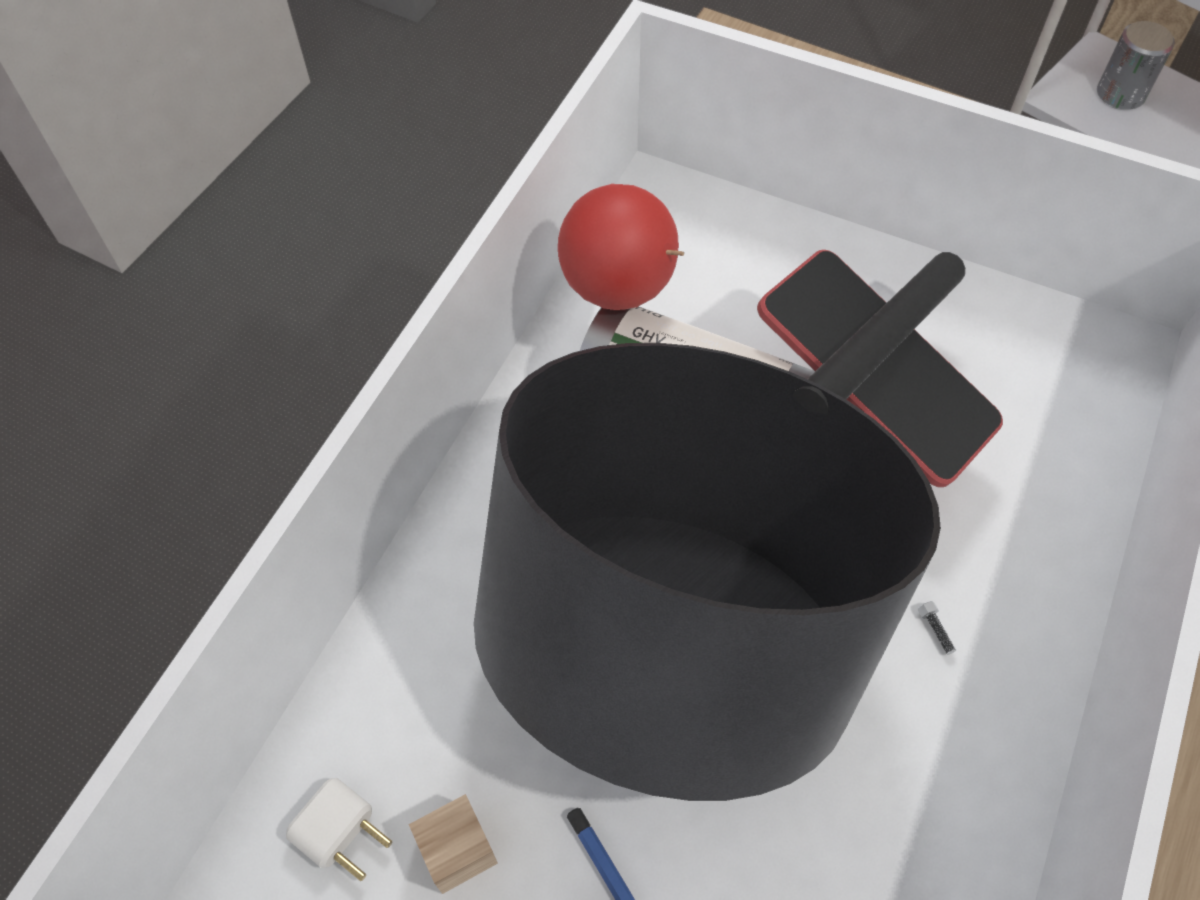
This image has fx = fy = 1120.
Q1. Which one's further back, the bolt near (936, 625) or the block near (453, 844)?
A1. The bolt.

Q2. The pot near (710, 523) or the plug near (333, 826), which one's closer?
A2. The plug.

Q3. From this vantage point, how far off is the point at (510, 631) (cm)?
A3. 48.6 cm.

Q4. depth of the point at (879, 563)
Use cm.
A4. 54.9 cm.

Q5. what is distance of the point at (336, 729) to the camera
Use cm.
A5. 58.7 cm.

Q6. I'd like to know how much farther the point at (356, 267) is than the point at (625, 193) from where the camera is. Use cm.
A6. 132.1 cm.

